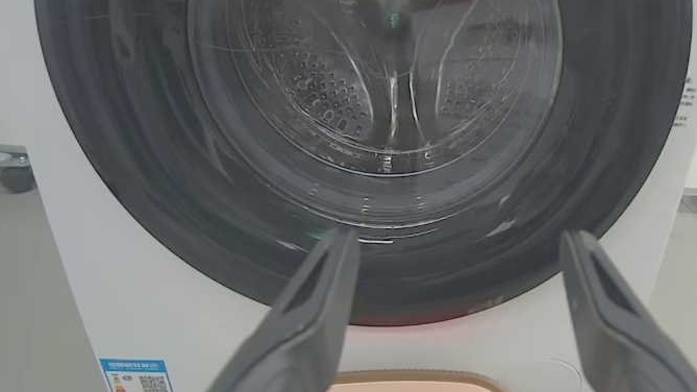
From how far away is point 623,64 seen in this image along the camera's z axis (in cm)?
35.2

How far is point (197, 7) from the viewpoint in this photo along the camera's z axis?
431mm

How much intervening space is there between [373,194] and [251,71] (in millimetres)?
150

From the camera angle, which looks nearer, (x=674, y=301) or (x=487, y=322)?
(x=487, y=322)

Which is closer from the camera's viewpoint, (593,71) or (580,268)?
(580,268)

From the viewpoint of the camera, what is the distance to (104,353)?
58.8 cm

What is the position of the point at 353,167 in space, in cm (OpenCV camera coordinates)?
(0.7, -2.6, 48.9)

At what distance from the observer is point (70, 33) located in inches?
16.31

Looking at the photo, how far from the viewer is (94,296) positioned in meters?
0.555

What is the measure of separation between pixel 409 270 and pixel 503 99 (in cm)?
17.3

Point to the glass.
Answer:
[365,33]

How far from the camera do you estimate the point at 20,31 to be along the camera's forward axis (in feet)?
1.475

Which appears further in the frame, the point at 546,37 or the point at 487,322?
the point at 487,322

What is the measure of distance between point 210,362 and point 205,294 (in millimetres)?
86

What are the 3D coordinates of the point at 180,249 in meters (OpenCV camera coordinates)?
(-0.139, 0.046, 0.477)

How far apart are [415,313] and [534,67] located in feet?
0.798

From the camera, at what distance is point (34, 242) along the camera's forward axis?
1.039 meters

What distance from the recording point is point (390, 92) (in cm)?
45.5
